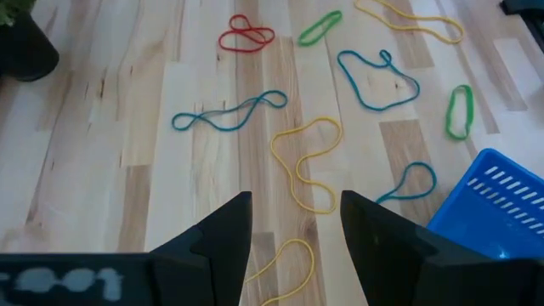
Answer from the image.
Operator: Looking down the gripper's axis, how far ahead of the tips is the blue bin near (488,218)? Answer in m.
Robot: 0.136 meters
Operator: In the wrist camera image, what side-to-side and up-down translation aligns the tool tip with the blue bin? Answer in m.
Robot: 0.201 meters right and 0.094 meters down
